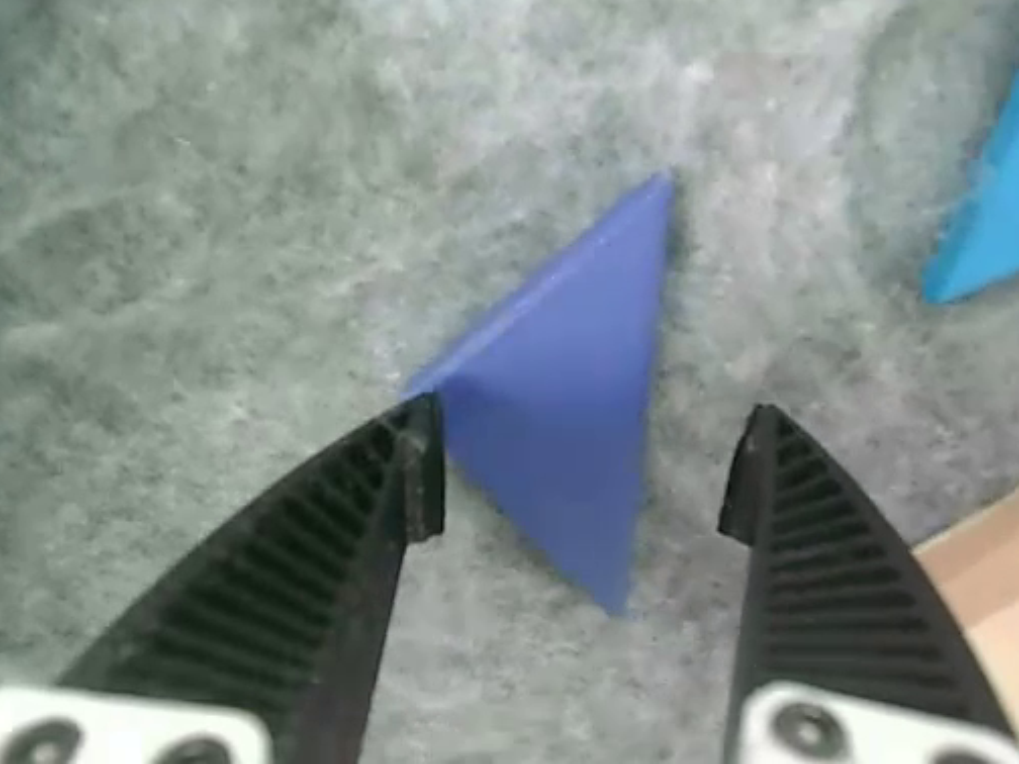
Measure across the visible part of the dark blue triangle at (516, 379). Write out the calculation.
Actual size ≈ 3.1 cm
Edges: (424, 369), (647, 394)
Size in pixels = √((647 - 424)² + (394 - 369)²) = 224 px
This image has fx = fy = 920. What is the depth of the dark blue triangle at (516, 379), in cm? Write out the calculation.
Depth = focal length × actual size / size in pixels = 920 × 3.1 / 224 = 12.7 cm
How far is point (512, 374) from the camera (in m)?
0.122
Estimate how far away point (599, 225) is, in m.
0.126
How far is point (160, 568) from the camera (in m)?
0.142
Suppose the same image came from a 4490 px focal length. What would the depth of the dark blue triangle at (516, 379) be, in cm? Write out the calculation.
Depth = focal length × actual size / size in pixels = 4490 × 3.1 / 224 = 62.1 cm
